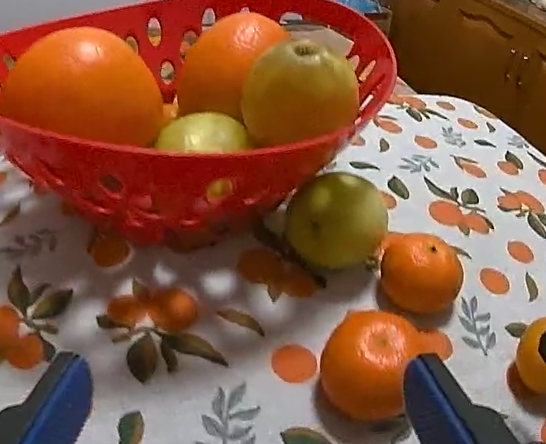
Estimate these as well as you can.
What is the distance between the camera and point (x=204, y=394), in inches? I'd estimate 7.3 inches.
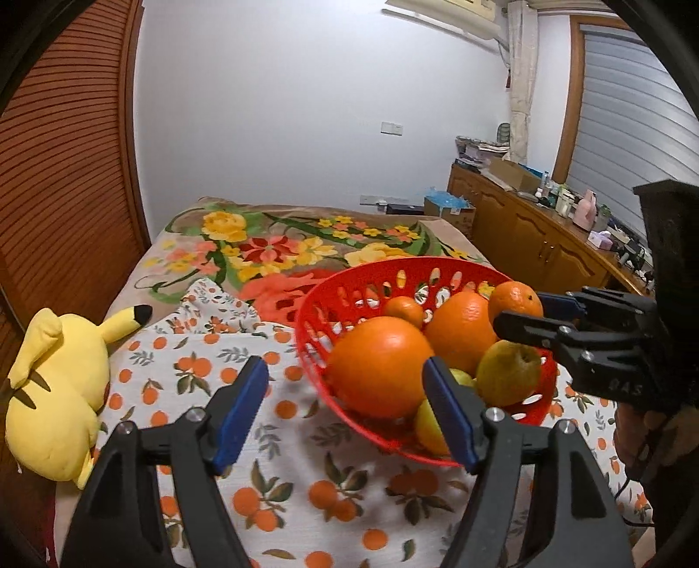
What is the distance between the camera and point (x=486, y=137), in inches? I'd estimate 72.8 inches.
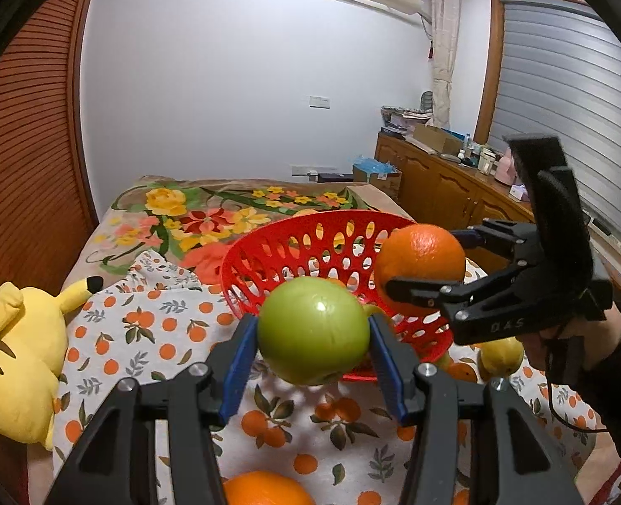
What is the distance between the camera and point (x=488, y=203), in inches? I'd estimate 46.3 inches.
